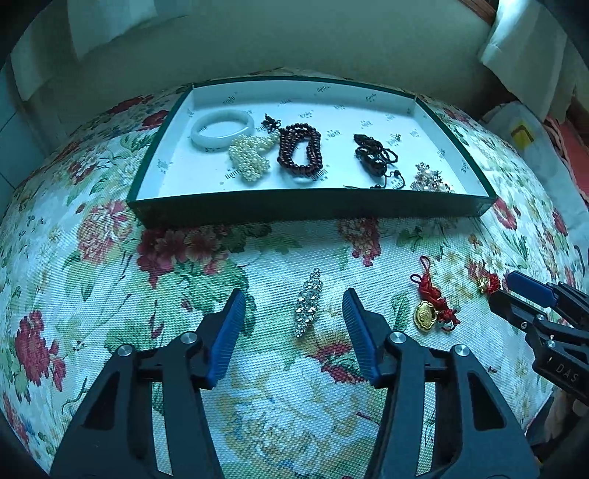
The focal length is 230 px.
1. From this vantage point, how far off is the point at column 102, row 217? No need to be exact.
I'd say 15 cm.
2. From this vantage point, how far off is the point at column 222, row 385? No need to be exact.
I'd say 11 cm.
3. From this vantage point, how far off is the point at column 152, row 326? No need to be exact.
I'd say 12 cm.
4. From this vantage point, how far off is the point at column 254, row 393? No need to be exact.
I'd say 11 cm.
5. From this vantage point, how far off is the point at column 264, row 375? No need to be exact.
I'd say 11 cm.
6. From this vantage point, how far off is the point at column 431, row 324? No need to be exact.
I'd say 13 cm.
